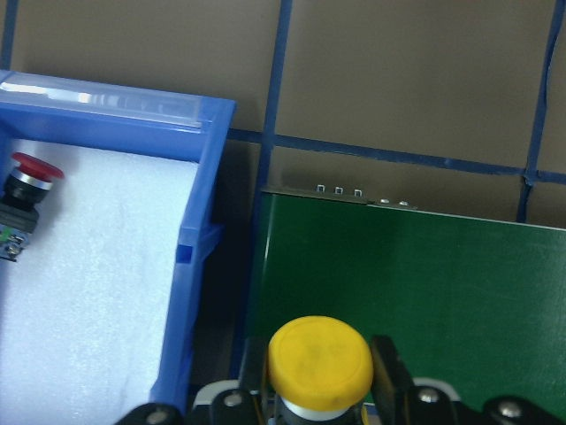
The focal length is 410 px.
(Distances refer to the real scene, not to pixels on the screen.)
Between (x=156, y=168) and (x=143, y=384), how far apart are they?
0.589 ft

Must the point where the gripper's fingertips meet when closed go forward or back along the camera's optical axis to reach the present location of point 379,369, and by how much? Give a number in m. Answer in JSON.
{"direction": "back", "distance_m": 0.025}

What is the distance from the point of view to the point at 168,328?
0.250 m

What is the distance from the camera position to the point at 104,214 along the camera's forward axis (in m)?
0.330

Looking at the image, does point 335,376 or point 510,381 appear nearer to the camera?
point 335,376

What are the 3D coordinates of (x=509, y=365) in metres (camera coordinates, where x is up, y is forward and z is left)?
(-0.114, 0.304, -0.166)

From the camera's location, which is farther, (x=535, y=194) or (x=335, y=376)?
(x=535, y=194)

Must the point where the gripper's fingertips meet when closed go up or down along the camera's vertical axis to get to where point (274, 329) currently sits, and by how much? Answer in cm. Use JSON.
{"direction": "down", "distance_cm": 2.9}

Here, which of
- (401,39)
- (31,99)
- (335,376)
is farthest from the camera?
(401,39)

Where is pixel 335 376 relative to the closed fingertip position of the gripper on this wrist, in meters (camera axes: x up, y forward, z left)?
(0.005, -0.029, -0.004)

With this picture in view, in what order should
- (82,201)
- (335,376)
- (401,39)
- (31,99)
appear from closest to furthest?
(335,376), (31,99), (82,201), (401,39)

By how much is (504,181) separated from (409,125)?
9.9cm

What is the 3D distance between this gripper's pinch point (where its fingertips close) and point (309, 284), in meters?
0.140

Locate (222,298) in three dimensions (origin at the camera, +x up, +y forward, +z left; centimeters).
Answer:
(-7.8, 36.4, 5.7)

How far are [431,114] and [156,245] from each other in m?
0.261

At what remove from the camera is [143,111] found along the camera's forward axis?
28.8 centimetres

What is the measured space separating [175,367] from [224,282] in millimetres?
116

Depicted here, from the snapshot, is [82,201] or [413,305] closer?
[413,305]

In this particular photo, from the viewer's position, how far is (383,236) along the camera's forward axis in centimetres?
30.0

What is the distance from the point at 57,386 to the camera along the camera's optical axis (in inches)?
13.30

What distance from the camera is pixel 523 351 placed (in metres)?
0.304

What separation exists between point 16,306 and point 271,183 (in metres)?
0.233

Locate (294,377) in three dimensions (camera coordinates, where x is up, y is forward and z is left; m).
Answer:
(-0.053, 0.131, -0.002)

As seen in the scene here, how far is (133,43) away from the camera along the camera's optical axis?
348mm

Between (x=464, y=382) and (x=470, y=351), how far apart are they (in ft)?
0.077

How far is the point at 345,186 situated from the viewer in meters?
0.361

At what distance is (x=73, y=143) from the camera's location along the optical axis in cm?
33.0
